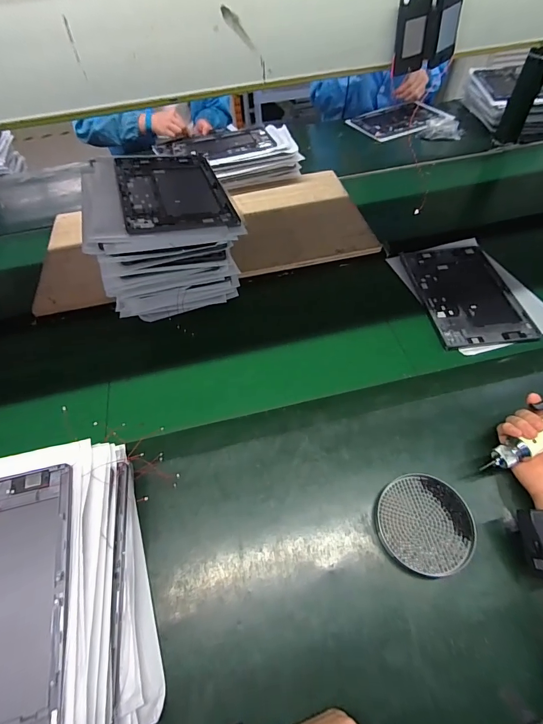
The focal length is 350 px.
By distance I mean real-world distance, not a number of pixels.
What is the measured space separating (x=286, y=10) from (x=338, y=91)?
49.26 inches

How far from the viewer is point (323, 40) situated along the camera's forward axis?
0.20 m

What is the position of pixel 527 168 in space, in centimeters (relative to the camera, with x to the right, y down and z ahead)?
(68.8, -52.0, 93.7)

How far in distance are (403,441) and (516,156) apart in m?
0.99

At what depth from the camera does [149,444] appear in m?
0.49

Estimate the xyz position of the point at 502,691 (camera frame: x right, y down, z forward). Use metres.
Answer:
(0.236, 0.336, 0.355)

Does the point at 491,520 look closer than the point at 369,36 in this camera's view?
No

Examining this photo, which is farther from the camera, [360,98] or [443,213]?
[360,98]

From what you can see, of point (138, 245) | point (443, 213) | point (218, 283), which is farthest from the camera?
point (443, 213)

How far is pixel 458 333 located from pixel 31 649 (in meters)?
0.69

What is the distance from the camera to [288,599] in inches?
15.98

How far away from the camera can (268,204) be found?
0.84 meters

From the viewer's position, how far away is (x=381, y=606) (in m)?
0.40

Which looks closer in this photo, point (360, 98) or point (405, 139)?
point (405, 139)

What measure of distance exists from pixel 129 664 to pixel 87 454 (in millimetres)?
222

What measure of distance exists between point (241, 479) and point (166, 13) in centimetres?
45.6

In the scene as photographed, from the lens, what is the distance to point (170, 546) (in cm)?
43.7

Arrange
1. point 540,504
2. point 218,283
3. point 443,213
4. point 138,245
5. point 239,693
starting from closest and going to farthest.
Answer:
point 239,693, point 540,504, point 138,245, point 218,283, point 443,213

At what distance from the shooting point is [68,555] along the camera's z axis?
1.173 feet

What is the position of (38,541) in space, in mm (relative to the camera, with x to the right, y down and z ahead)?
(-243, 187, 363)

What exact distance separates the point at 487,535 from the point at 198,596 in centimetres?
36.3

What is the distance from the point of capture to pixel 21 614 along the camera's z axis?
12.96 inches

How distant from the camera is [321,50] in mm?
202
